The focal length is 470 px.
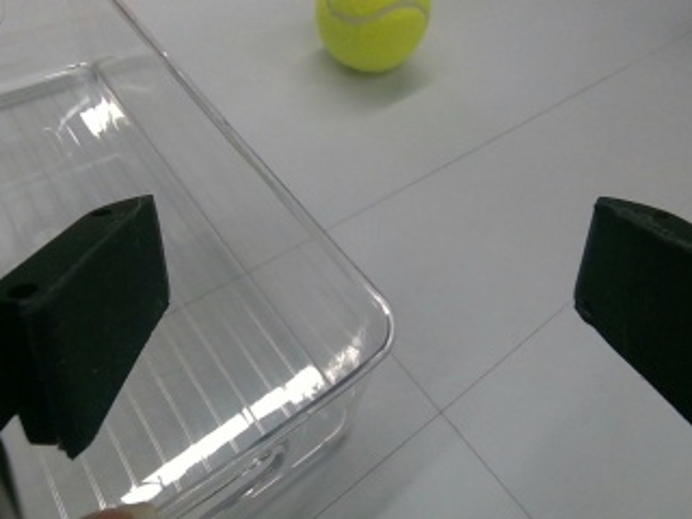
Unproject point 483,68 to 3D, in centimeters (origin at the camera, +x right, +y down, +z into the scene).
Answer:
(9.0, -12.5, 30.7)

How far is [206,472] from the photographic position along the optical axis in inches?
5.94

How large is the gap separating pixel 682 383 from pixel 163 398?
150 millimetres

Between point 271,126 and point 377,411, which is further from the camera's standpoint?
point 271,126

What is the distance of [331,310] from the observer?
191 millimetres

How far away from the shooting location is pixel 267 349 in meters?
0.178

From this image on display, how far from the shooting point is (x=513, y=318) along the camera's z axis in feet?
0.651

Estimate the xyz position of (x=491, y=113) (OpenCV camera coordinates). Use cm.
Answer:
(8.7, -8.7, 28.0)

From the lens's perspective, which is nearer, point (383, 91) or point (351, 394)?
point (351, 394)

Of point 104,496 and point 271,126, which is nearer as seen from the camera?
point 104,496

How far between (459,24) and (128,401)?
31.9 centimetres

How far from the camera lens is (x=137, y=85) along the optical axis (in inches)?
10.32

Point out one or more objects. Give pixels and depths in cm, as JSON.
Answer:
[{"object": "ball", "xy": [375, 33], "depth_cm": 25.0}]

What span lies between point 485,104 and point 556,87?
0.189 feet

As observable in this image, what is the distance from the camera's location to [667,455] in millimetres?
173

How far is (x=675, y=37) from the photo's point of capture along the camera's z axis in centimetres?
35.7

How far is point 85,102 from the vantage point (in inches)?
9.83

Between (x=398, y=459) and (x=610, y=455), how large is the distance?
3.10 inches
